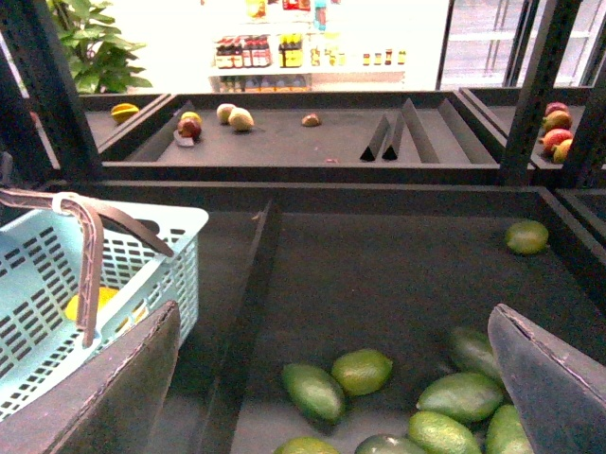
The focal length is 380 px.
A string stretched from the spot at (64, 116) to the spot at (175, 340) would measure 97 cm.
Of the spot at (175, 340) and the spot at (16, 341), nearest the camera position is the spot at (175, 340).
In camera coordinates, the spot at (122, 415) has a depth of 7 cm.
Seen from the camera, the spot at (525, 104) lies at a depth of 78 cm.
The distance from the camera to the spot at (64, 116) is 86 cm.
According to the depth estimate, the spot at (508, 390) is 9 cm from the camera.
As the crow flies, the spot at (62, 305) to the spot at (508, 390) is 69 cm.
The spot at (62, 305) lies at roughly 61 cm from the camera.
